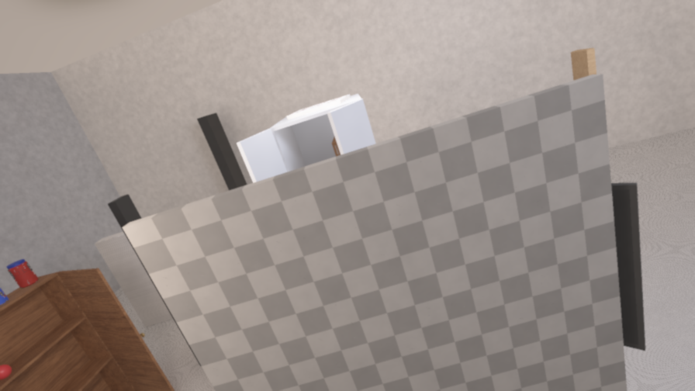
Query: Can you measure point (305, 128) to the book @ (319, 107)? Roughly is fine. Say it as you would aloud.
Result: twenty-five centimetres
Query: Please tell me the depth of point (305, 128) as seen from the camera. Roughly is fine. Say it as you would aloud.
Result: one hundred forty-one centimetres
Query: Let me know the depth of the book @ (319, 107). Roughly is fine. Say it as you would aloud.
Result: one hundred seventeen centimetres
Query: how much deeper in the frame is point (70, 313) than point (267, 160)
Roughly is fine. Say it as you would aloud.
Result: one hundred three centimetres
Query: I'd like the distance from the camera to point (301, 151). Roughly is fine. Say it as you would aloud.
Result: one hundred forty-four centimetres
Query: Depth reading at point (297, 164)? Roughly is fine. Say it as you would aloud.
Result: one hundred thirty centimetres
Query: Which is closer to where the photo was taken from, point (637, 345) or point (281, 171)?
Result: point (637, 345)
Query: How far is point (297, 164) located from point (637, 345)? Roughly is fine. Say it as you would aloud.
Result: one hundred four centimetres
